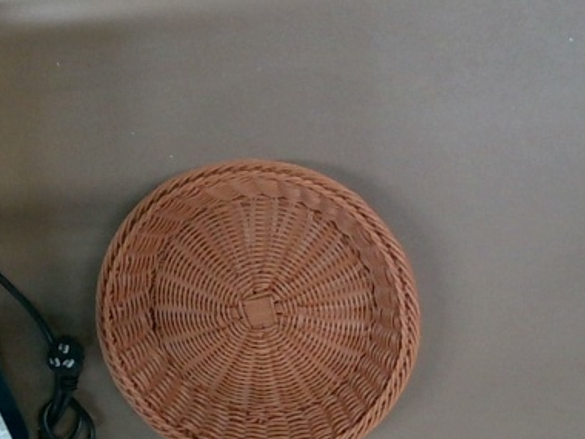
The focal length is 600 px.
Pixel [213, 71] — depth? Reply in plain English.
Around 55.4 cm.
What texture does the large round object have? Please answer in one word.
Woven
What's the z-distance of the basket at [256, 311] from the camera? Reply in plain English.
About 57.4 cm from the camera.
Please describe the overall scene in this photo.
A round, reddish-brown wicker basket rests on a plain greyish-brown surface and appears to be empty. At the lower left, there is a black cord with a dark rounded piece bearing light markings, next to the edge of a dark object that is only partly in view. The rest of the surface is largely bare.
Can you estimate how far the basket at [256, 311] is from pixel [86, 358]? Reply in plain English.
Somewhere around 19.0 cm.
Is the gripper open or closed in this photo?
No gripper fingers or jaws are clearly visible, so its state cannot be determined.
